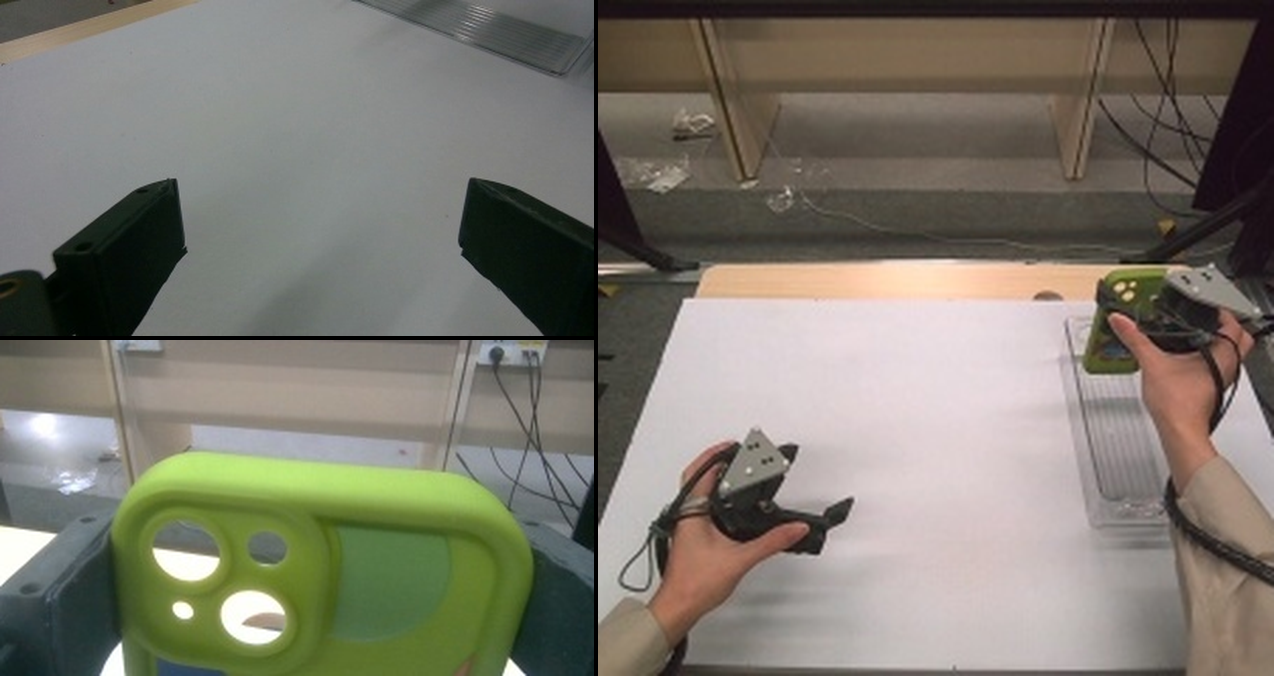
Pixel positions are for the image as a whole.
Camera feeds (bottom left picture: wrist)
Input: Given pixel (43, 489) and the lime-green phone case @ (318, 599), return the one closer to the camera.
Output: The lime-green phone case @ (318, 599)
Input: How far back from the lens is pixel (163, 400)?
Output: 1600 mm
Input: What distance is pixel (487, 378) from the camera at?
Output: 1361 mm
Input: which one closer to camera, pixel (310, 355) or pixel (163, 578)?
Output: Pixel (163, 578)
